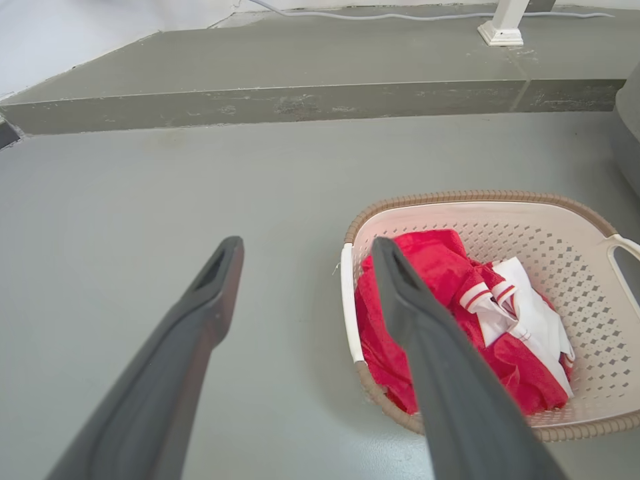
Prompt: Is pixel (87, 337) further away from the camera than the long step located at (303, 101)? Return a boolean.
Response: False

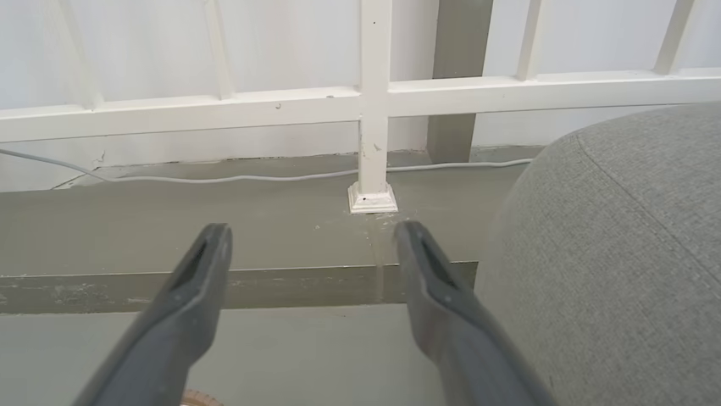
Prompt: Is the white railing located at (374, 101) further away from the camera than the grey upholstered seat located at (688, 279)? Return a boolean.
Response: True

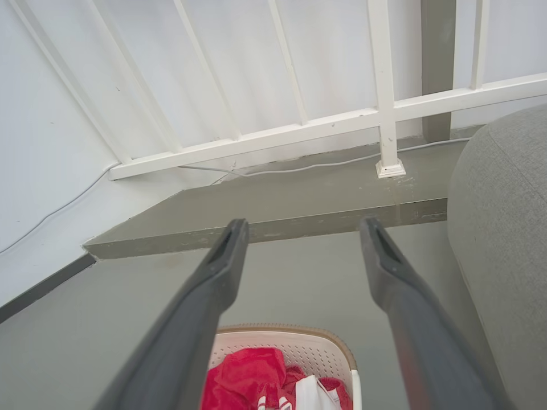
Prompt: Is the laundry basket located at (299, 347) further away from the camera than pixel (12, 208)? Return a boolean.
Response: False

